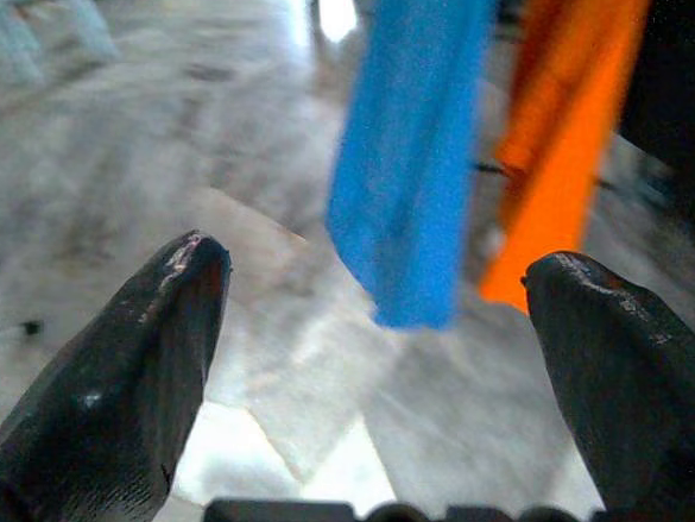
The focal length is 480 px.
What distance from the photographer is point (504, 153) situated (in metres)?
0.547

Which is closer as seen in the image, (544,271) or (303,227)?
(544,271)

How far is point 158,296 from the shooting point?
0.072 m

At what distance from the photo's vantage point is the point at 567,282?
0.088 m

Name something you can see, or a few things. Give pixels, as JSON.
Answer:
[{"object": "blue garment", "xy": [409, 157]}]

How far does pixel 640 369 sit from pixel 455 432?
30.39 inches

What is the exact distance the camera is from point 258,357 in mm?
881

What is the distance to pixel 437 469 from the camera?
0.750 m

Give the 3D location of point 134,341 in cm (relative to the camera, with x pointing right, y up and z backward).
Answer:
(-2.7, -1.0, -6.2)

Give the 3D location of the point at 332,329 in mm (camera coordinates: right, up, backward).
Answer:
(-29, -128, -907)

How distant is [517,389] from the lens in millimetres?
819

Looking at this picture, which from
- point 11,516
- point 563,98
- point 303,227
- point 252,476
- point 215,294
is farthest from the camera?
point 303,227

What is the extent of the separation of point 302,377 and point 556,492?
1.417ft

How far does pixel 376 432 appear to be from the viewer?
2.591 ft

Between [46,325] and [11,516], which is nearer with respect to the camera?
[11,516]

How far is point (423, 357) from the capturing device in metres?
0.864

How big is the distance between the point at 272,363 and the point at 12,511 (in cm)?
83.1

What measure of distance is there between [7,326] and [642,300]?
1.130 meters
